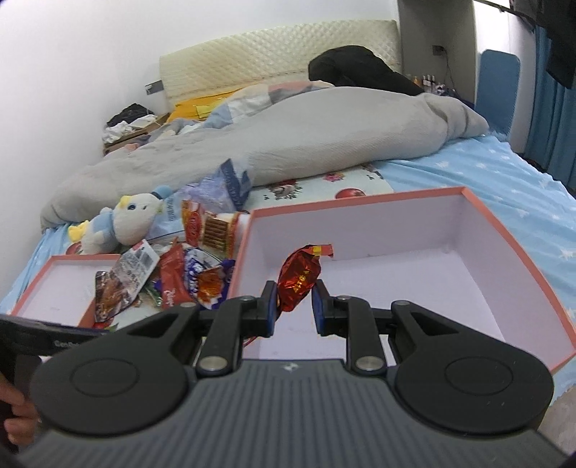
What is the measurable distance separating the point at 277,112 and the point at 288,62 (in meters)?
1.096

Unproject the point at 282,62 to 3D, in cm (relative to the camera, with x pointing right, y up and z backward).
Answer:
(-7.2, 113.4, -165.1)

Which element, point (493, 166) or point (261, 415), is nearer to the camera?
point (261, 415)

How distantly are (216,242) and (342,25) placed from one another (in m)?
1.828

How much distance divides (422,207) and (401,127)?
400 millimetres

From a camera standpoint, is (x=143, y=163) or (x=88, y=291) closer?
(x=88, y=291)

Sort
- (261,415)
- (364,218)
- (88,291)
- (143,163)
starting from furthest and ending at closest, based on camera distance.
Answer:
1. (143,163)
2. (88,291)
3. (364,218)
4. (261,415)

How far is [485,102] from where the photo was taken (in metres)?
1.305

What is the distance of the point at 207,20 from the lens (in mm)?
1496

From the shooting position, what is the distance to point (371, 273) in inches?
15.74

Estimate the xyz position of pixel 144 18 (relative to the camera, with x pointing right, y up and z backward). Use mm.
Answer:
(-1193, 1634, -1409)

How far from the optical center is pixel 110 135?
1537 mm

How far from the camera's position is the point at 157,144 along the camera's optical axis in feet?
2.736

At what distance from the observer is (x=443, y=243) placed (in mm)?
406

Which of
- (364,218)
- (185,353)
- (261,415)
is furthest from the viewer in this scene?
(364,218)

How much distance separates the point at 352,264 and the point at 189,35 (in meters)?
2.070

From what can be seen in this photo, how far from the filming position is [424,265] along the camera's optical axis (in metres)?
0.390

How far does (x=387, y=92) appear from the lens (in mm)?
871

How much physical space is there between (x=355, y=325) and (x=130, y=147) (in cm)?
133.6

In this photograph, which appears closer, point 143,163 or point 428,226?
point 428,226

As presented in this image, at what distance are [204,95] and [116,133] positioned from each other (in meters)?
0.712

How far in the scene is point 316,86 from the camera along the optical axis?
0.920 metres

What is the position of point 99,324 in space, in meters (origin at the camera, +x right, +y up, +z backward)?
(-0.351, -0.185, -0.366)
